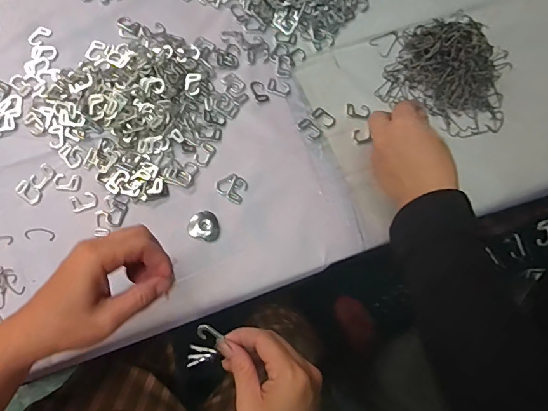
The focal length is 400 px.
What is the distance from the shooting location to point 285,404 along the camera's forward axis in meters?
0.29

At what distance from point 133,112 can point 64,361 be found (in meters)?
0.30

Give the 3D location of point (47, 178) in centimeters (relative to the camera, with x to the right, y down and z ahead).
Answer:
(-27.0, -3.3, 44.3)

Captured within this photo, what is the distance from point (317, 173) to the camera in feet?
1.67

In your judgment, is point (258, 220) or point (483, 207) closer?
point (258, 220)

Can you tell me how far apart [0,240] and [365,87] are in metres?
0.49

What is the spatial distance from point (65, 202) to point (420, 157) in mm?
374

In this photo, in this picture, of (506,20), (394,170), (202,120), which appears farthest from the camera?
(506,20)

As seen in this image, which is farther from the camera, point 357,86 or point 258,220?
point 357,86

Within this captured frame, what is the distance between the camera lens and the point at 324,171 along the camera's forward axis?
0.51 m

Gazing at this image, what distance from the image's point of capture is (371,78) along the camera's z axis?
1.856 ft

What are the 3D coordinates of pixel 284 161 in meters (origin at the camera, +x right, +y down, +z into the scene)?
(0.008, -0.053, 0.507)

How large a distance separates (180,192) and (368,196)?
22.4 cm

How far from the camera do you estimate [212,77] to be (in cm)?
52.3

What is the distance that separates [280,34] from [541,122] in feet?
1.15

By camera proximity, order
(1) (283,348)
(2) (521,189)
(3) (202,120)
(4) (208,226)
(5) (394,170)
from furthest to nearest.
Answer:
(2) (521,189), (3) (202,120), (4) (208,226), (5) (394,170), (1) (283,348)

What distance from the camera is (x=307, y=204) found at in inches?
19.32

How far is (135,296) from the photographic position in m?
0.28

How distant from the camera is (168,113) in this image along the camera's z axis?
0.48 m

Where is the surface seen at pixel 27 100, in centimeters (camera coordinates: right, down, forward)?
(-30.9, -13.2, 46.6)

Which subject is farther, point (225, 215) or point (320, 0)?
point (320, 0)

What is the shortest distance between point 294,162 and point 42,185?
30.4 cm

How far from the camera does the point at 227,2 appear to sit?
0.56 meters
